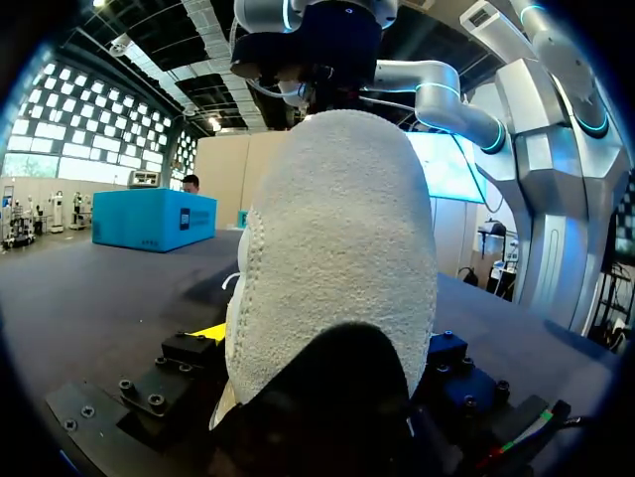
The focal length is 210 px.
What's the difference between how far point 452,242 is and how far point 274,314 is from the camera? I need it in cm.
approx. 224 cm

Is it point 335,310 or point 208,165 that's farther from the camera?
point 208,165

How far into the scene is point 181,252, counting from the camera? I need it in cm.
approx. 40 cm

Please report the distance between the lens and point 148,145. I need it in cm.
approx. 401 cm

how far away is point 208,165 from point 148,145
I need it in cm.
approx. 418 cm

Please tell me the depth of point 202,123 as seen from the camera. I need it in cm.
approx. 499 cm

